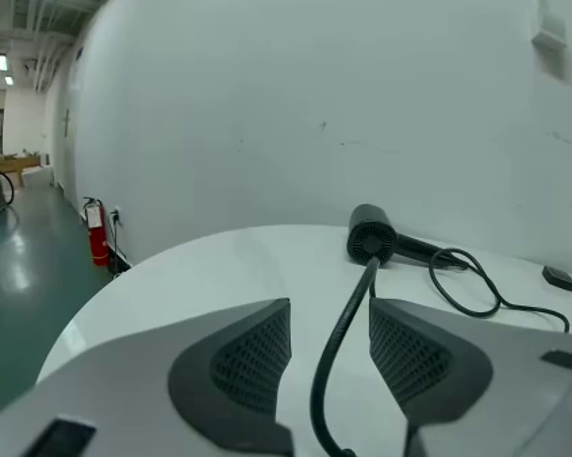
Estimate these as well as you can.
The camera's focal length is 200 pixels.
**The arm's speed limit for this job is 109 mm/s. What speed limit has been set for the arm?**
The arm's speed limit is 109 mm/s.

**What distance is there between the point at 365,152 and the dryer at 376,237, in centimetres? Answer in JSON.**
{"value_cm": 24.4}

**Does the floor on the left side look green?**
Yes, the floor there is a dark green.

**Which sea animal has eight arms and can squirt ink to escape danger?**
An octopus.

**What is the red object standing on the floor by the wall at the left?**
A fire extinguisher.

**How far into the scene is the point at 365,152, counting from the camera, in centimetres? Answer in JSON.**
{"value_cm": 41.2}

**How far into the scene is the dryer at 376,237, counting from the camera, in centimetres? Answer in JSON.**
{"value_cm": 26.3}

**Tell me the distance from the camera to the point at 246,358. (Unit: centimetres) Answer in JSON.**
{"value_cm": 8.7}

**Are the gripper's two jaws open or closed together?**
The jaws are open, with a gap between them.

